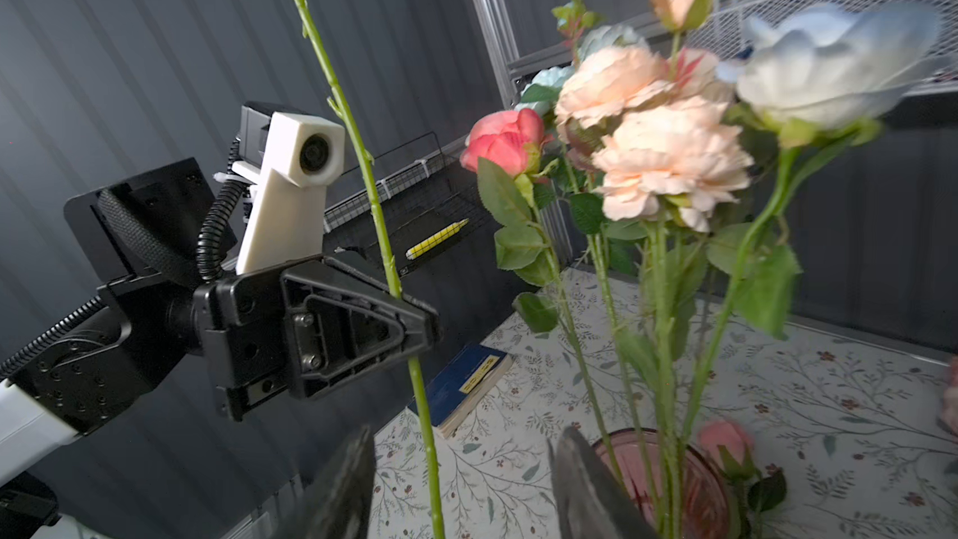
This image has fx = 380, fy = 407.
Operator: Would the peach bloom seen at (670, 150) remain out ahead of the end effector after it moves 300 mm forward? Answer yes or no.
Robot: no
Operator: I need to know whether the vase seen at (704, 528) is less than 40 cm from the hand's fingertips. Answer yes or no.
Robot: yes
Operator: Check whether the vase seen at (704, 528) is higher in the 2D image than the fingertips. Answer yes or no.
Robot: no
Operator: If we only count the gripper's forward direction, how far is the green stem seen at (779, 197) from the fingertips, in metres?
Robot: 0.122 m
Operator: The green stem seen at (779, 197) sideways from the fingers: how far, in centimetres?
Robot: right by 16.8 cm
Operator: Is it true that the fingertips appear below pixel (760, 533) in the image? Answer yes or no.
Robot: no
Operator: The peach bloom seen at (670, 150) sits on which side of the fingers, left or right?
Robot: right
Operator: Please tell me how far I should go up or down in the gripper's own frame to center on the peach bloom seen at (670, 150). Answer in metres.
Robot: up by 0.035 m
